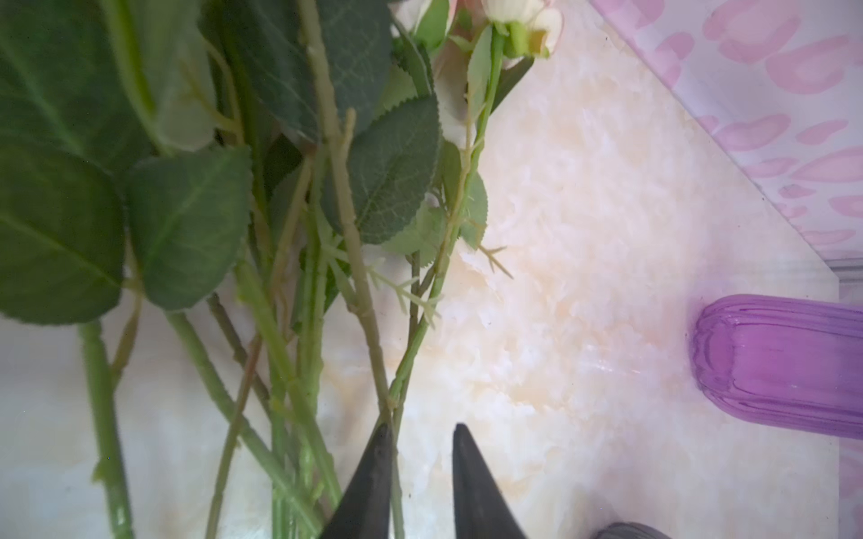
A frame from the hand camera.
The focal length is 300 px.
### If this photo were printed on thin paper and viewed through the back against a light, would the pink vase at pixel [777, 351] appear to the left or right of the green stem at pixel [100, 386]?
left

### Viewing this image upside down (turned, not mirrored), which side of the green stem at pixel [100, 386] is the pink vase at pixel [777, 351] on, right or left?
left

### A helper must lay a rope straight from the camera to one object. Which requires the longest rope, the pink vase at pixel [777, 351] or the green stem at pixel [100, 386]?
the pink vase

